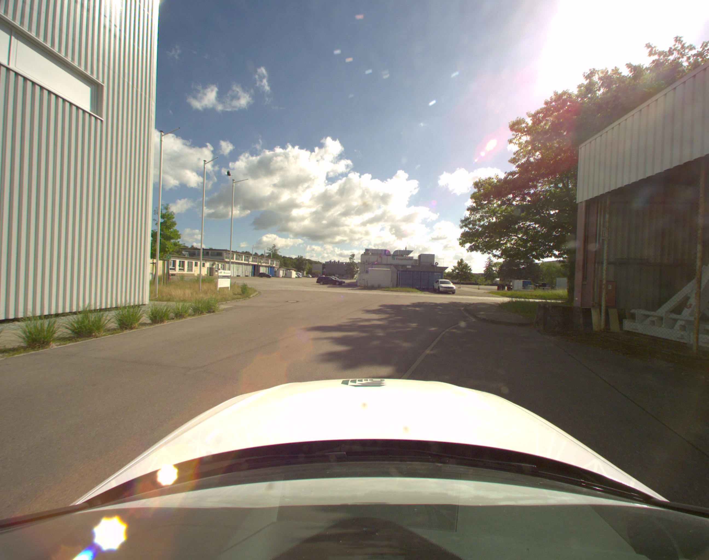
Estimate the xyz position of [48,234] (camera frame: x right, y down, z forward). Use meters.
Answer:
(-7.73, -1.09, 6.59)

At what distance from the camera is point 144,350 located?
4807 millimetres

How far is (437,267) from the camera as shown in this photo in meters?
36.5

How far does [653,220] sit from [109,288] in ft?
54.7

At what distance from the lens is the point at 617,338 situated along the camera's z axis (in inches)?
260

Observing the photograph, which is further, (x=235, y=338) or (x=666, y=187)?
(x=666, y=187)

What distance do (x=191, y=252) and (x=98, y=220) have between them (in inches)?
3016

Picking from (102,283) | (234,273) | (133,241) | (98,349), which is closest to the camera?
(98,349)

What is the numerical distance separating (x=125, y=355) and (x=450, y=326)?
8.03 m

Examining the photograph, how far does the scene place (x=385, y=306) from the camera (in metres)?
12.7

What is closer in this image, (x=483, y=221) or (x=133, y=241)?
(x=133, y=241)

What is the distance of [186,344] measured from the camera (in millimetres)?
5287

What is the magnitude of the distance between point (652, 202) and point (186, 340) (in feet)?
43.2

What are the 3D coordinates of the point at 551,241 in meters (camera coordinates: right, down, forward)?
(10.68, -2.05, 14.72)

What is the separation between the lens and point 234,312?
949cm

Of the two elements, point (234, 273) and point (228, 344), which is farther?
point (234, 273)

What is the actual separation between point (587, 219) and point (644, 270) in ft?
7.48

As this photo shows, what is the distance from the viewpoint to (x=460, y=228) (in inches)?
744

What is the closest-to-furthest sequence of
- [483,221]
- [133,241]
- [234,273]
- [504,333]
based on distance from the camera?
1. [504,333]
2. [133,241]
3. [483,221]
4. [234,273]

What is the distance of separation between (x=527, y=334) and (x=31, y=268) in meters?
12.6

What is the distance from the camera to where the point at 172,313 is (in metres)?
7.52

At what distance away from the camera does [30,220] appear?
6237 millimetres

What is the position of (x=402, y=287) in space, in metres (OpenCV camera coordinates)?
(6.00, 1.20, 36.87)
